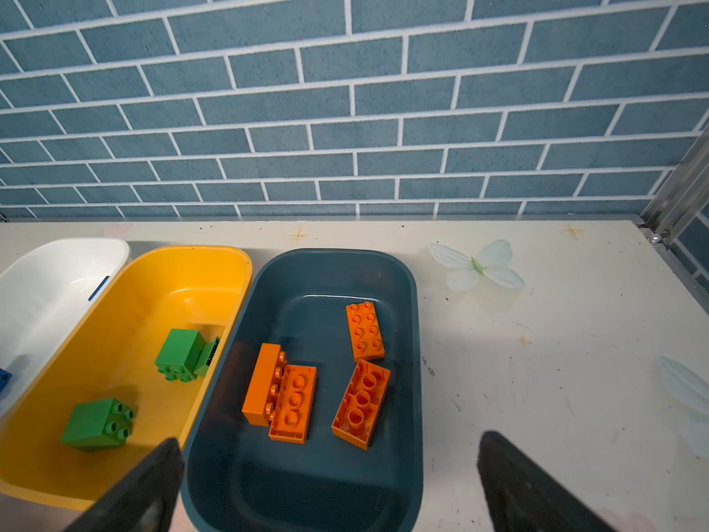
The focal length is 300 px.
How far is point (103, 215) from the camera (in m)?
0.60
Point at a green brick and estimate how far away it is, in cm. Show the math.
Position in the image: (99, 425)
Endpoints: (71, 415), (128, 436)
Size in the image = √((128 - 71)² + (436 - 415)²) = 61 px
Physical size ≈ 5.3 cm
Distance = focal length · physical size / size in the image = 300 · 5.3 / 61 = 26.1 cm
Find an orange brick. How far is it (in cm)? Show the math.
Position in the image: (353, 424)
Endpoints: (343, 398), (379, 410)
Size in the image = √((379 - 343)² + (410 - 398)²) = 38 px
Physical size ≈ 3.3 cm
Distance = focal length · physical size / size in the image = 300 · 3.3 / 38 = 26.1 cm
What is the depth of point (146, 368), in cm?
33.4
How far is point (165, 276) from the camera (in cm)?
38.4
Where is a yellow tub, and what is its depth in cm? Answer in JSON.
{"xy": [182, 287], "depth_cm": 39.8}
